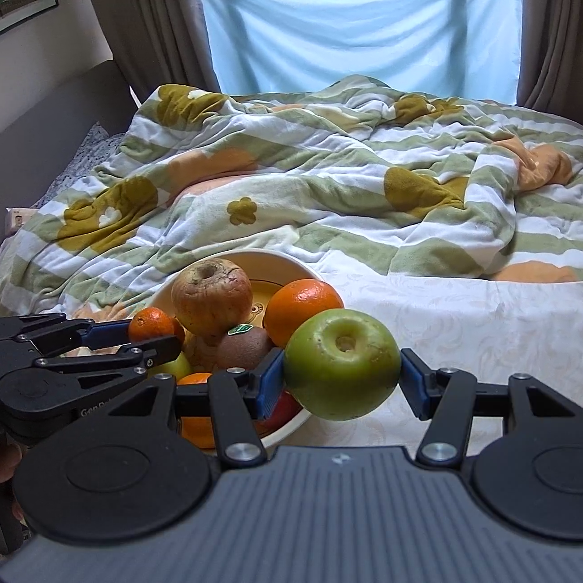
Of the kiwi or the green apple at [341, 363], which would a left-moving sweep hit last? the kiwi
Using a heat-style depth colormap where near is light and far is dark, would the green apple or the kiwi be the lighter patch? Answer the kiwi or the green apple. the green apple
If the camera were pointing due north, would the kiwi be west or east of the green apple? west
